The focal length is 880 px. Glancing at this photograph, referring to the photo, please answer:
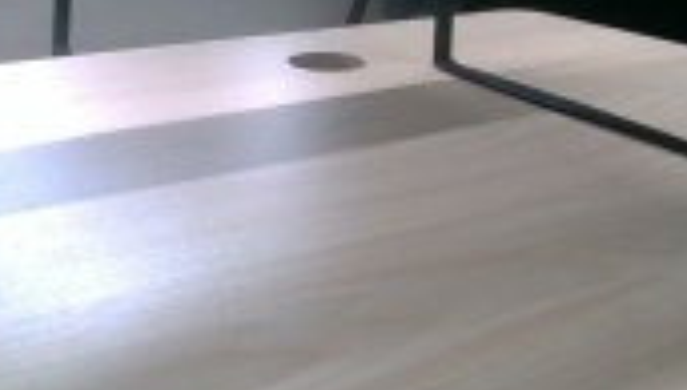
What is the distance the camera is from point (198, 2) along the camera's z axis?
1830mm

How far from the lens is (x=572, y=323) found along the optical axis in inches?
13.07

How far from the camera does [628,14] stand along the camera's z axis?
1599 millimetres

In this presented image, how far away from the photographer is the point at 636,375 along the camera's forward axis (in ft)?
1.011

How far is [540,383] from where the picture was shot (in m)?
0.298

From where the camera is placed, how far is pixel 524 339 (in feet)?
1.049

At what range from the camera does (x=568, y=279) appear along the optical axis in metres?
0.365

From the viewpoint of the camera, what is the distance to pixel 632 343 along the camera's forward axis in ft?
1.069

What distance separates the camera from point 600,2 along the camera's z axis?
5.395 feet
